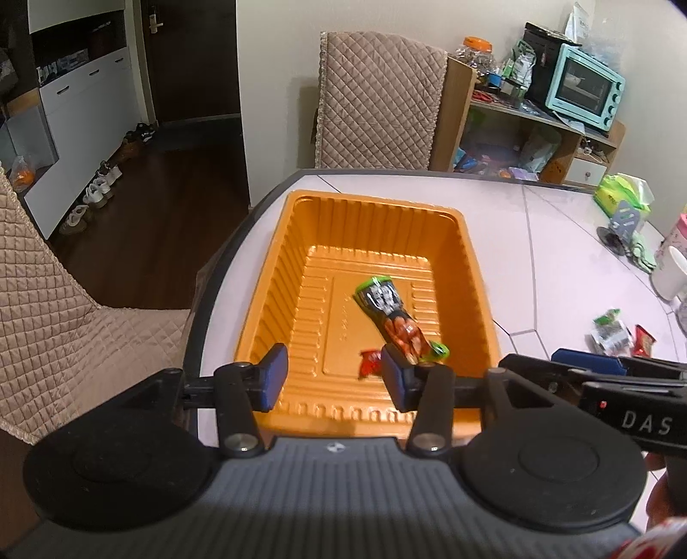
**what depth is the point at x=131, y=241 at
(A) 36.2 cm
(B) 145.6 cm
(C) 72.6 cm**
(B)

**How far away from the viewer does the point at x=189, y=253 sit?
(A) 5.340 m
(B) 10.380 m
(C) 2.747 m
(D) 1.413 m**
(D)

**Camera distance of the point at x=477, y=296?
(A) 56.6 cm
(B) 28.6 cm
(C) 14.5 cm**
(B)

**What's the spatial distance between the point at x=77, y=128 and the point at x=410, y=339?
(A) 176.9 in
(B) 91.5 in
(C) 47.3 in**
(B)

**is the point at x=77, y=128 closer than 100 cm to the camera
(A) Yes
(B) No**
(B)

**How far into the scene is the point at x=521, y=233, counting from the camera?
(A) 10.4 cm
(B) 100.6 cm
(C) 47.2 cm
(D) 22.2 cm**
(C)

